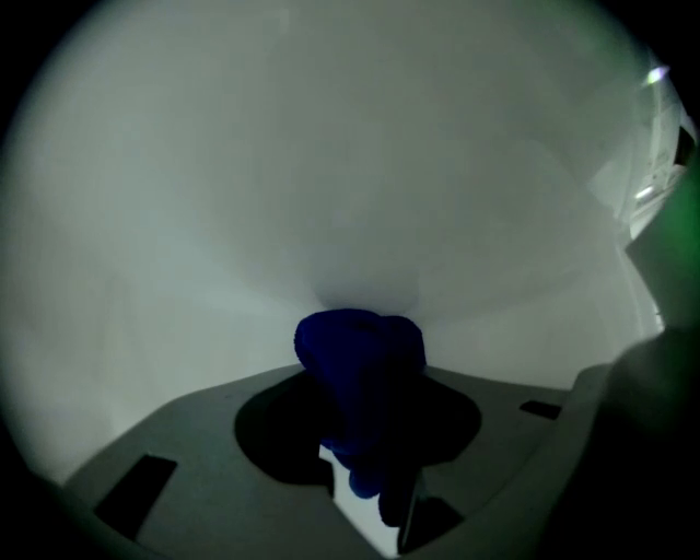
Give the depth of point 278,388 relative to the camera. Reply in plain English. Depth: 59 mm.
